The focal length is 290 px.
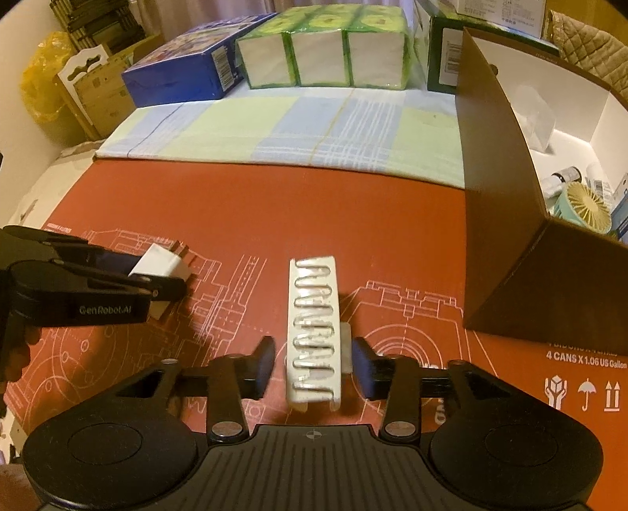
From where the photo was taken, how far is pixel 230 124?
1.199ft

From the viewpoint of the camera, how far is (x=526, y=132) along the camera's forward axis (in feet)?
0.982

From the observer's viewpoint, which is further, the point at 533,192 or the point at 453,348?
the point at 453,348

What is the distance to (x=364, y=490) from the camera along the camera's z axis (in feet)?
0.128

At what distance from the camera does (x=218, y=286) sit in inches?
8.93

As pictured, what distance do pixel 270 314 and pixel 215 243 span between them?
0.089 m

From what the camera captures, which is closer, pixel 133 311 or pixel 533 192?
pixel 533 192

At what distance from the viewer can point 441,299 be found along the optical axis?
0.199 metres

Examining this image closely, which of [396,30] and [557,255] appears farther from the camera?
[396,30]

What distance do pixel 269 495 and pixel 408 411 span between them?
0.040m

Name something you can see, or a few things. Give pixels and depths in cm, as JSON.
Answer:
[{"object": "open brown box", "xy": [508, 219], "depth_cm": 12.9}, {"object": "white spring rack", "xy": [313, 327], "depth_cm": 13.3}]

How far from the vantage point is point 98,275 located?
0.136m

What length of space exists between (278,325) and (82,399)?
196 millimetres

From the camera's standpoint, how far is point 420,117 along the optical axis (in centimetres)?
32.8

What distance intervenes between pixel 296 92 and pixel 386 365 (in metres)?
0.414

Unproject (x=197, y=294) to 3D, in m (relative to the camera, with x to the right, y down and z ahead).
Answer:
(-0.094, 0.031, 0.225)

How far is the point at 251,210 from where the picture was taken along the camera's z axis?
0.887 ft

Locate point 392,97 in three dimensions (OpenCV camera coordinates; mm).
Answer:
(109, -222, 362)
